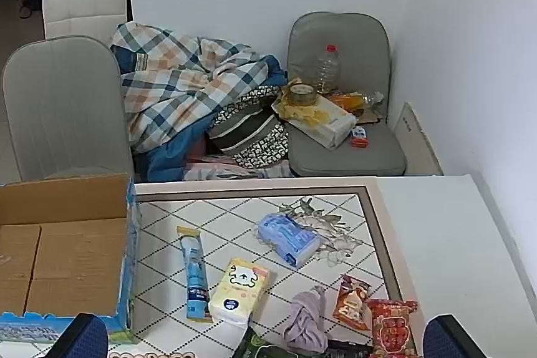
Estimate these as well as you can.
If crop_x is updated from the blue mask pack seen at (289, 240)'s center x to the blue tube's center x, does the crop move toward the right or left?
Left.
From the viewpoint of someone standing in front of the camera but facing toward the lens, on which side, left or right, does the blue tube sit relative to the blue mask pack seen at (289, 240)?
Right.
